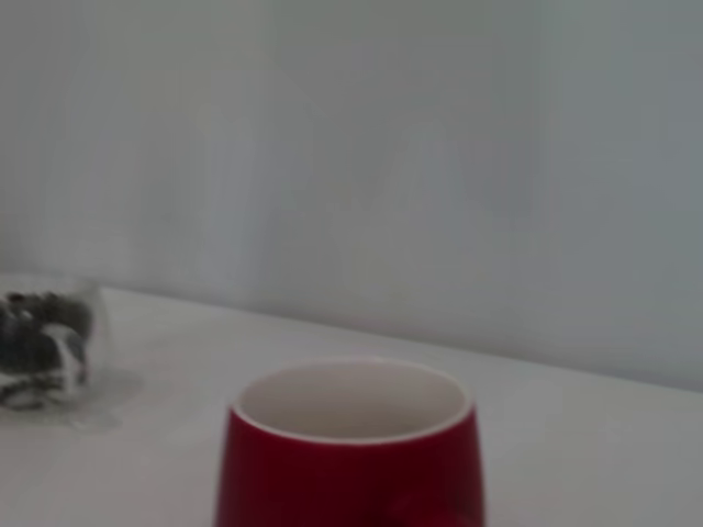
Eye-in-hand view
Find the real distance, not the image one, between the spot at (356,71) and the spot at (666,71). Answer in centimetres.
24.9
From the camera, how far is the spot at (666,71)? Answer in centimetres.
48.3
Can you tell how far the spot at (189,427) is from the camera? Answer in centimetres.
43.2
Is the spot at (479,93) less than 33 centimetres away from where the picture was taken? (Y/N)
N
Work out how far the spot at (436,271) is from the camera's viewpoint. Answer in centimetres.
59.5
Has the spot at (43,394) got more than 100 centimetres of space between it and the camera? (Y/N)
N
